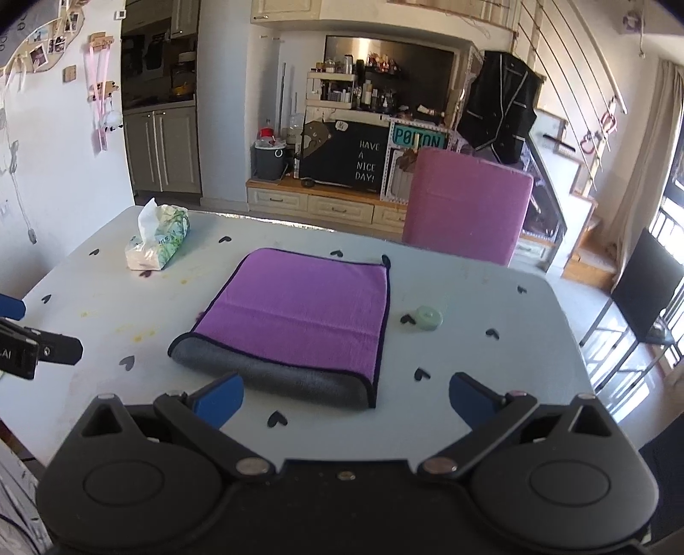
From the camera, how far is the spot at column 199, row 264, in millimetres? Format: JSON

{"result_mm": 589}

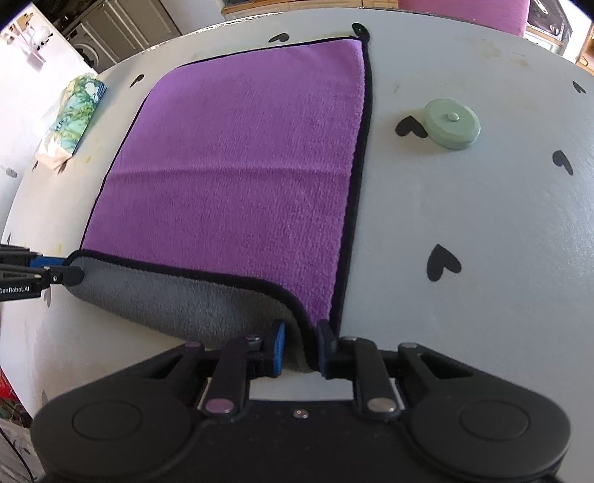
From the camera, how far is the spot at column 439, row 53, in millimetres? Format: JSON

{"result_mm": 215}

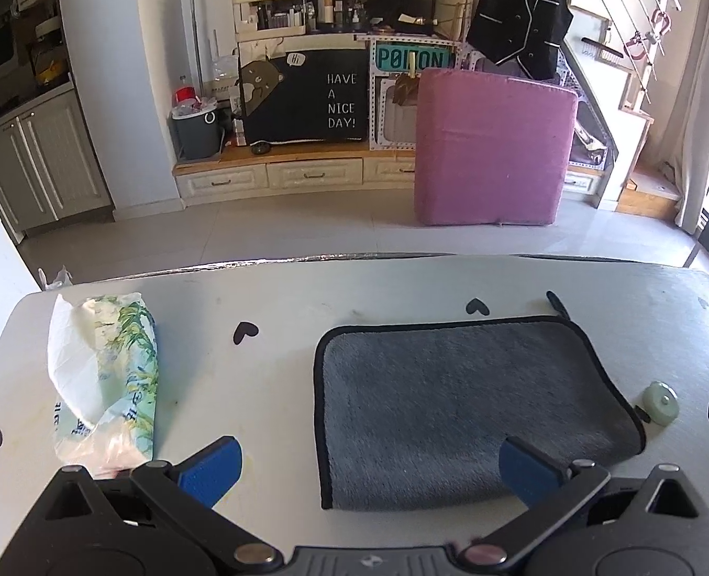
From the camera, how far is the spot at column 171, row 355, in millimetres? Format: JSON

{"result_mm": 378}

